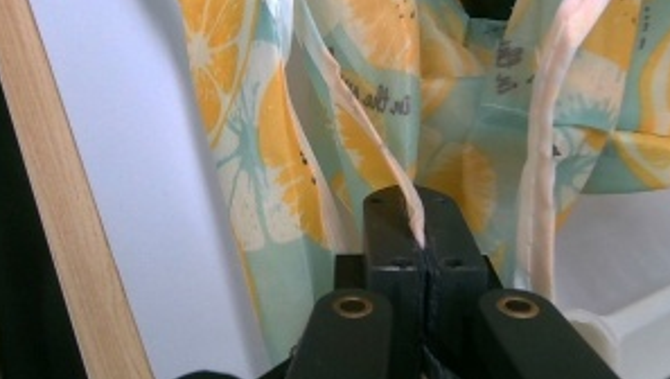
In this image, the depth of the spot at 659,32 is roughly 118 millimeters.
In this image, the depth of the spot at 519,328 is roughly 65 millimeters.
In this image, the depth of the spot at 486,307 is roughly 70 millimeters.
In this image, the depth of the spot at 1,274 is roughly 182 millimeters.
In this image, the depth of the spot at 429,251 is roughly 82 millimeters.
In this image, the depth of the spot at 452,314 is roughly 77 millimeters.
